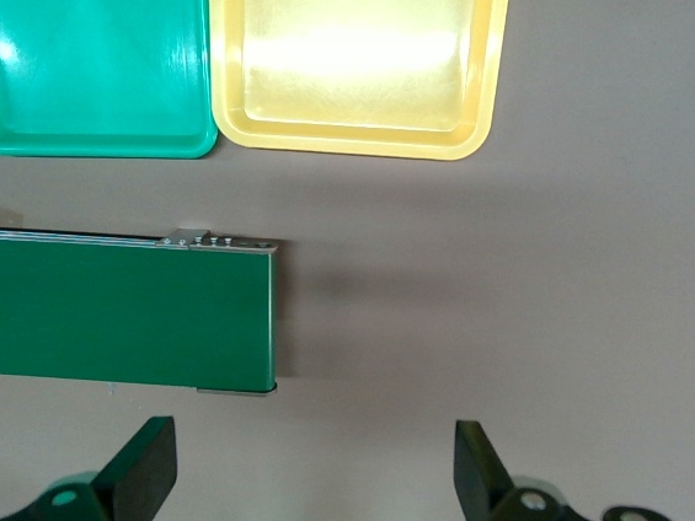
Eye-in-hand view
closer one? the point at (99,246) / the point at (527,312)
Answer:
the point at (99,246)
Tell me if the point at (518,493) is nearer to the camera than 2 in.
Answer:
no
Which has the lower depth value, the point at (148,440) or the point at (69,204)?
Answer:
the point at (148,440)
What's the as-the-crow-flies distance from the point at (600,434) to the point at (527,312) (inches)?
Answer:
7.5 in
How far away from the viewer does the point at (600,434) sit (inches)?
Answer:
22.4 in
camera to the point at (538,305) distance pls
Answer in inches.
Answer:
20.7 in
